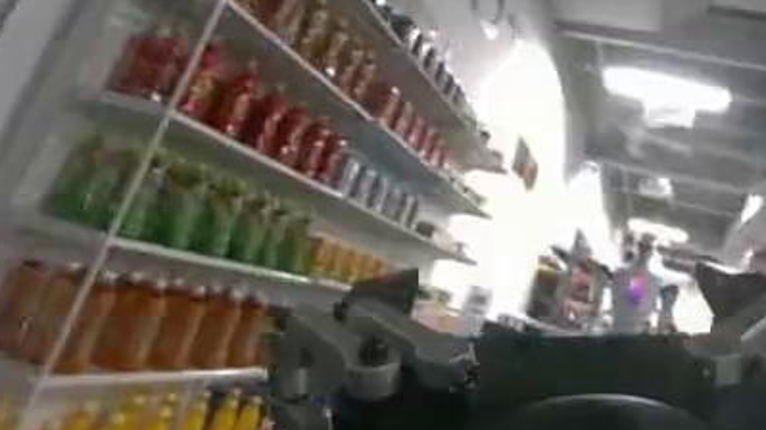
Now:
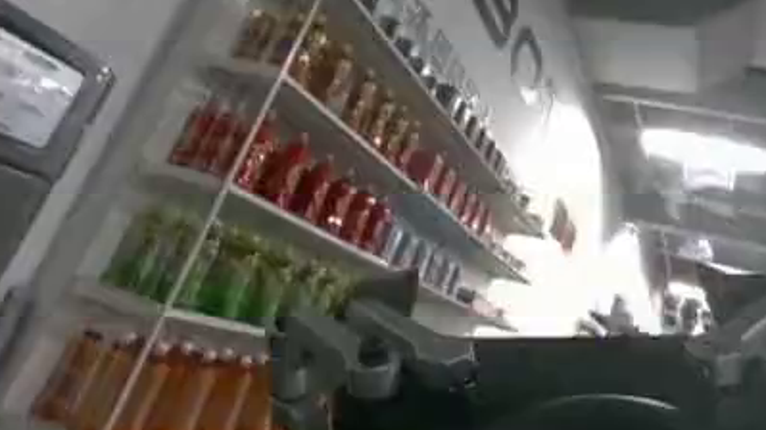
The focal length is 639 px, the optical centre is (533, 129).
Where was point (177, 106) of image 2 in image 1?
[113, 30]
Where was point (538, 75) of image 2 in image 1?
[499, 10]
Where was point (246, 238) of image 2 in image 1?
[193, 168]
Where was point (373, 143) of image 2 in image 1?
[326, 73]
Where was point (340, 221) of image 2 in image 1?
[294, 153]
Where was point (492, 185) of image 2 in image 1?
[451, 120]
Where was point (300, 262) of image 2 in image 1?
[252, 193]
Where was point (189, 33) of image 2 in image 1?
out of view
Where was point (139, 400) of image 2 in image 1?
[86, 327]
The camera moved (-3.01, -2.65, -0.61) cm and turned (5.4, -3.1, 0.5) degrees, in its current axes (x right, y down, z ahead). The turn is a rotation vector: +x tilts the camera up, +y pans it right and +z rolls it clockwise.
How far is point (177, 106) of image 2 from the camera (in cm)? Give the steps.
Same point in image 1: (113, 30)
Lens distortion: small
With the camera's turn undone = (113, 30) rotated by (-5.4, 3.1, -0.5) degrees = (164, 97)
Disparity in x = 164 - 177 = -13 px
Pixels from centre = 164 - 533 = -369 px
Depth = (focal length · move right - pixels from centre · move ahead) / disparity = (639 · (-3.01) - (-369) · (-0.61)) / (-13) = (-1923.39 - 225.09) / (-13) = -2148.48 / (-13) = 165.3 cm
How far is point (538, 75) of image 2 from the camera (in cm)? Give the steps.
Same point in image 1: (499, 10)
Lens distortion: small
With the camera's turn undone = (499, 10) rotated by (-5.4, 3.1, -0.5) degrees = (533, 72)
Disparity in x = 533 - 538 = -5 px, too small to triangulate
Depth by eye ≈ 474.8 cm
